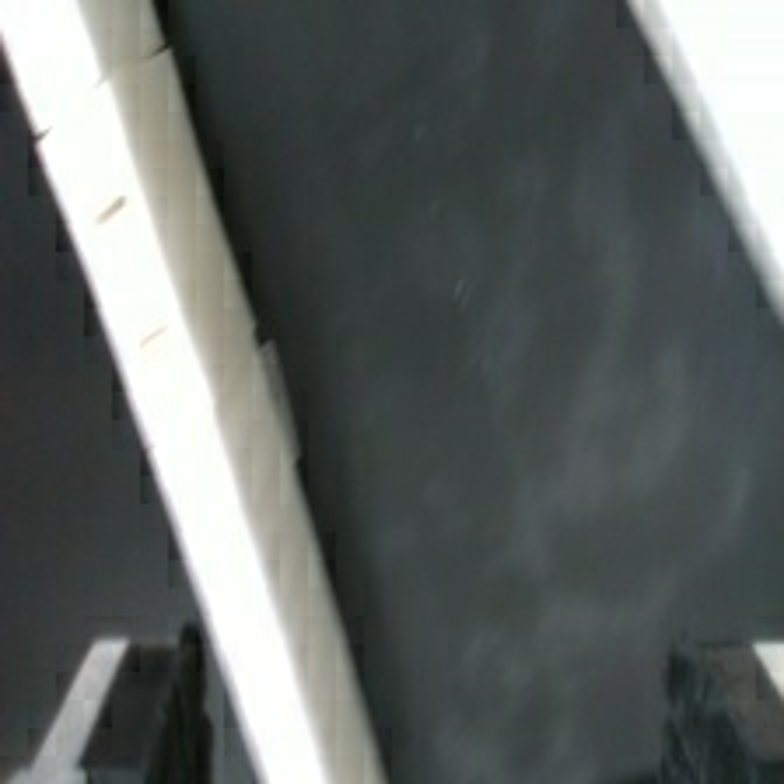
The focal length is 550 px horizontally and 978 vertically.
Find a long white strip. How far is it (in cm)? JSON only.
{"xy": [117, 152], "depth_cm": 12.8}
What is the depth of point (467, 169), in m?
0.149
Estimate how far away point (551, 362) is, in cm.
16.0
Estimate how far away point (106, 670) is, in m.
0.076
